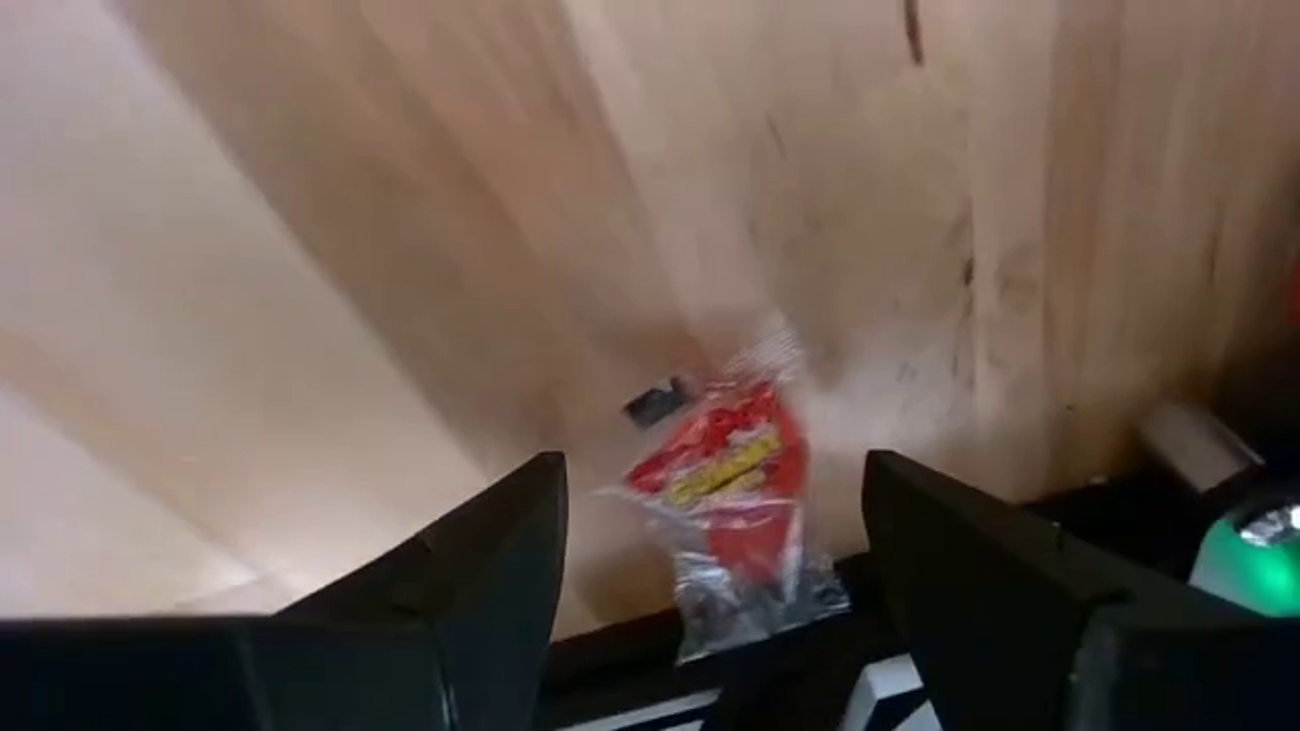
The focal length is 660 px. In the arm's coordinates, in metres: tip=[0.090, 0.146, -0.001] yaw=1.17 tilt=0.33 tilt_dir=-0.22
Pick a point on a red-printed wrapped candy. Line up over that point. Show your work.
Red-printed wrapped candy: pixel (726, 478)
Spot straight below the gripper: (720, 443)
Error right in the picture ≈ 0.001 m
Error up in the picture ≈ -0.008 m
Picture right, in the arm's axes = (cos(yaw), sin(yaw)) = (cos(1.17), sin(1.17)) = (0.390, 0.921)
Picture up, in the arm's axes = (-sin(yaw), cos(yaw)) = (-0.921, 0.390)
Move = error right × picture right + error up × picture up = 0.001 × (0.390, 0.921) + (-0.008) × (-0.921, 0.390) = (0.008, -0.002) m
Goal = tip + move = (0.090, 0.146) + (0.008, -0.002) = (0.098, 0.144) m
Distance to move = √(0.008² + (-0.002)²) = 0.008 m
Lined up already (within 0.02 m)? 0.008 < 0.02, so yes
